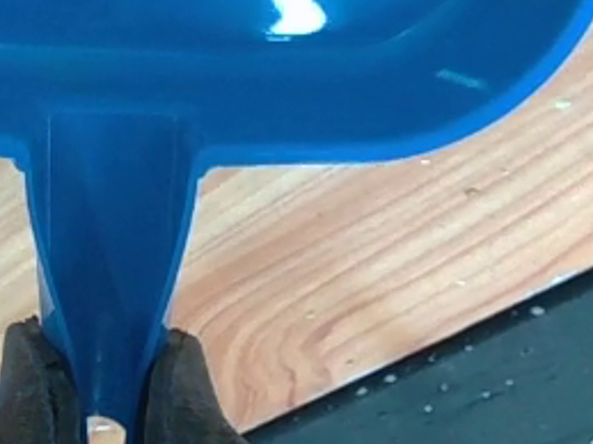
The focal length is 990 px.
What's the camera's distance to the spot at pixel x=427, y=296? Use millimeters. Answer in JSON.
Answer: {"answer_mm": 222}
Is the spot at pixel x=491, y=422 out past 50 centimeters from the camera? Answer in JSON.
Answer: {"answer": false}
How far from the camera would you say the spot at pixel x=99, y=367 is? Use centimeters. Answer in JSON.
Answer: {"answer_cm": 11.9}
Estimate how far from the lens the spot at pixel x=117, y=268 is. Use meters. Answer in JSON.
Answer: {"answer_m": 0.123}
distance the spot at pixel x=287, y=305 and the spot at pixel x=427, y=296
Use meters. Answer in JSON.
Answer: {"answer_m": 0.030}
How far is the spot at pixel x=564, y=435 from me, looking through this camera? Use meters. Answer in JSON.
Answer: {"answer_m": 0.246}
